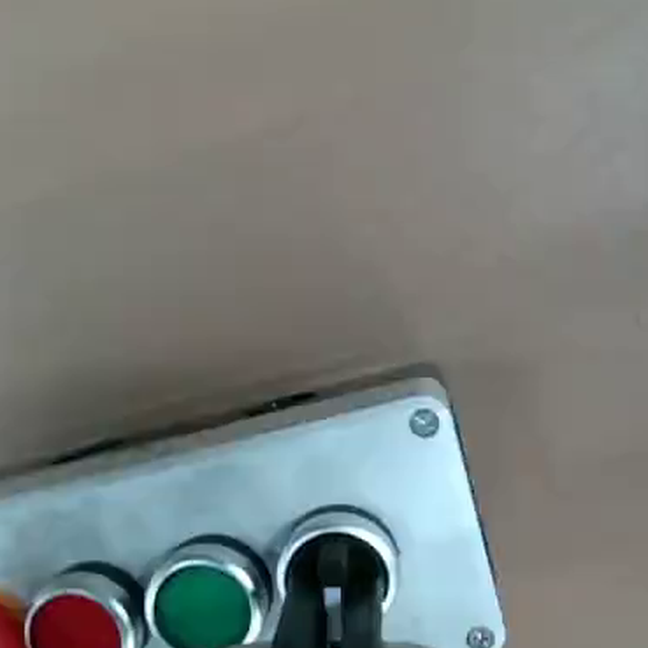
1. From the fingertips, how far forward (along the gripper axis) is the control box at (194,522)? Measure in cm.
1.2 cm
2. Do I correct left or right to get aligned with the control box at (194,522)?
left
